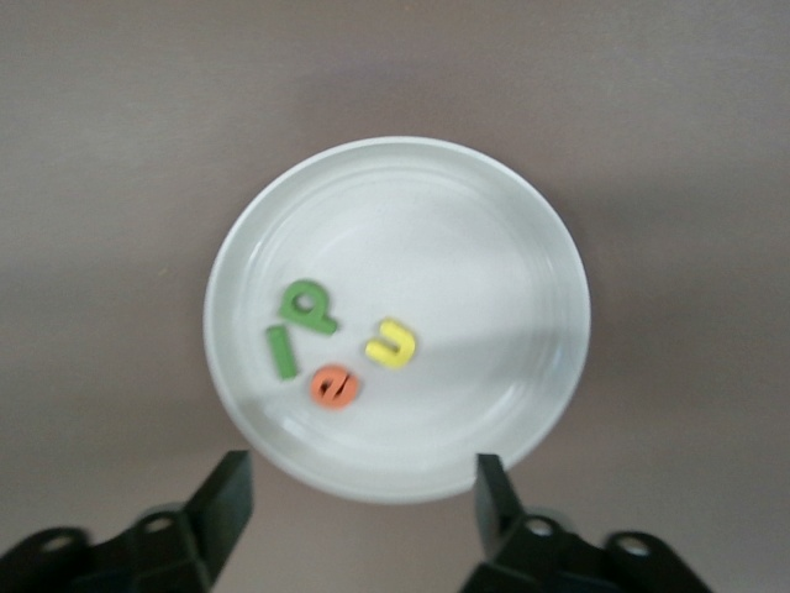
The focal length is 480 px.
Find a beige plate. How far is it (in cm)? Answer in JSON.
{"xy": [469, 272], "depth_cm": 26.0}
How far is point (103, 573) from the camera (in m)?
0.10
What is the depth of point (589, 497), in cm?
30.3
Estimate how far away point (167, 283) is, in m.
0.27
